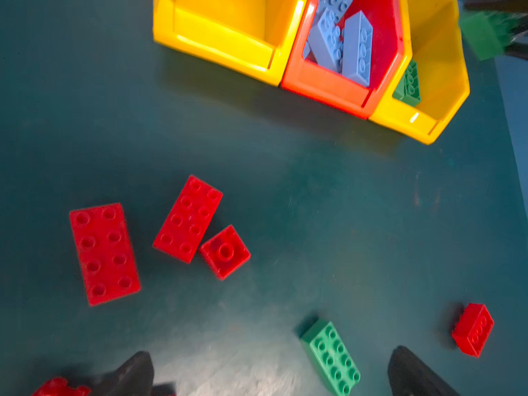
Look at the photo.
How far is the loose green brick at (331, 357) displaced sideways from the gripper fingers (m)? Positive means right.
0.064
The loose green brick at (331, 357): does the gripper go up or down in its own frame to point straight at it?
down
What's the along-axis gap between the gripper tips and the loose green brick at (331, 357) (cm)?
8.7
